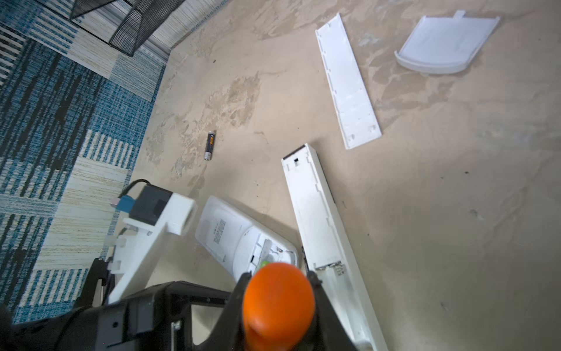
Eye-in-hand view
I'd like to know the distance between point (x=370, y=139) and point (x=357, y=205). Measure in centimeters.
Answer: Approximately 5.1 centimeters
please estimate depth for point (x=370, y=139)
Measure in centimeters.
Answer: Approximately 16.1 centimeters
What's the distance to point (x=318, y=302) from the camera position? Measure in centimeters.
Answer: Approximately 7.4 centimeters
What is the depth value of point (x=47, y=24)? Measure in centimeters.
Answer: Approximately 46.2 centimeters
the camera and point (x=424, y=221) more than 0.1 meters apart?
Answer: Yes
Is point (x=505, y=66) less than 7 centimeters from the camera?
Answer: No
